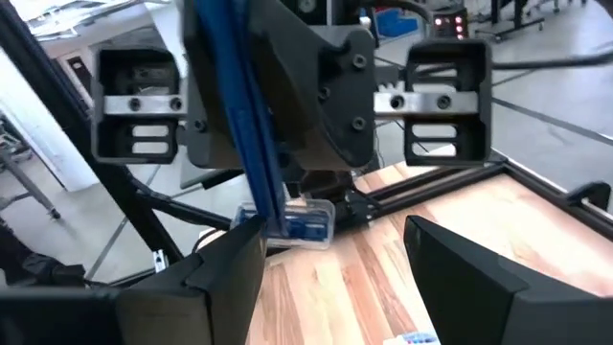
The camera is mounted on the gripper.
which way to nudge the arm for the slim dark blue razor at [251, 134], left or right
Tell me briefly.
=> Hmm, left.
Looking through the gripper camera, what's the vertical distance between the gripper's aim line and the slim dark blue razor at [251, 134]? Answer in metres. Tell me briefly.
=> Move 0.034 meters up.
